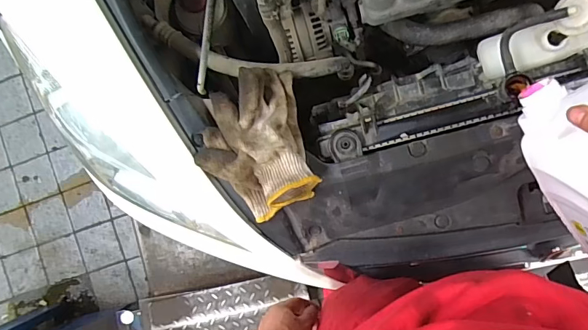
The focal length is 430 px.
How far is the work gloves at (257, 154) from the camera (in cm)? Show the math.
Edge pixels: (257, 68), (257, 222)
Physical span ≈ 20.9 cm
Span in the image = 222 - 68 = 154 px
Distance = focal length × physical span / span in the image = 430 × 20.9 / 154 = 58.4 cm
